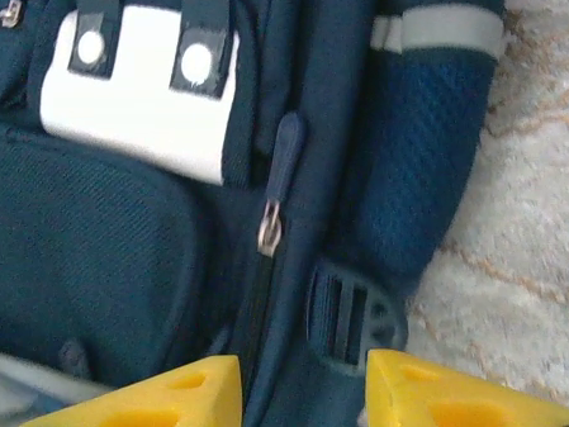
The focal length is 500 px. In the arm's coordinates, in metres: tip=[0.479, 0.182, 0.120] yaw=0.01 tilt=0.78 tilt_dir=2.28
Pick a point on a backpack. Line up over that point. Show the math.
Backpack: at (190, 105)
Spot straight below the gripper: (451, 313)
Error right in the image ≈ -0.076 m
Error up in the image ≈ 0.076 m
Image right, in the arm's axes = (cos(yaw), sin(yaw)) = (cos(0.01), sin(0.01)) = (1.000, 0.010)
Image up, in the arm's axes = (-sin(yaw), cos(yaw)) = (-0.010, 1.000)
Move = error right · image right + error up · image up = -0.076 · (1.000, 0.010) + 0.076 · (-0.010, 1.000) = (-0.077, 0.075) m
New position = tip + move = (0.479, 0.182) + (-0.077, 0.075) = (0.402, 0.257) m
Distance to move = √((-0.077)² + 0.075²) = 0.107 m
Lined up before the move (within 0.02 m)? 0.107 ≥ 0.02, so no
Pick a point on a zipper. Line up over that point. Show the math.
Zipper: at (289, 143)
Spot straight below the gripper: (451, 313)
Error right in the image ≈ -0.036 m
Error up in the image ≈ 0.057 m
Image right, in the arm's axes = (cos(yaw), sin(yaw)) = (cos(0.01), sin(0.01)) = (1.000, 0.010)
Image up, in the arm's axes = (-sin(yaw), cos(yaw)) = (-0.010, 1.000)
Move = error right · image right + error up · image up = -0.036 · (1.000, 0.010) + 0.057 · (-0.010, 1.000) = (-0.037, 0.057) m
New position = tip + move = (0.479, 0.182) + (-0.037, 0.057) = (0.442, 0.239) m
Distance to move = √((-0.037)² + 0.057²) = 0.068 m
Lined up before the move (within 0.02 m)? 0.068 ≥ 0.02, so no
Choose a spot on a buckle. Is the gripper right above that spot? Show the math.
Buckle: at (356, 318)
Spot straight below the gripper: (451, 313)
Error right in the image ≈ -0.018 m
Error up in the image ≈ 0.002 m
Image right, in the arm's axes = (cos(yaw), sin(yaw)) = (cos(0.01), sin(0.01)) = (1.000, 0.010)
Image up, in the arm's axes = (-sin(yaw), cos(yaw)) = (-0.010, 1.000)
Move = error right · image right + error up · image up = -0.018 · (1.000, 0.010) + 0.002 · (-0.010, 1.000) = (-0.018, 0.002) m
New position = tip + move = (0.479, 0.182) + (-0.018, 0.002) = (0.461, 0.184) m
Distance to move = √((-0.018)² + 0.002²) = 0.018 m
Lined up (within 0.02 m)? 0.018 < 0.02, so yes
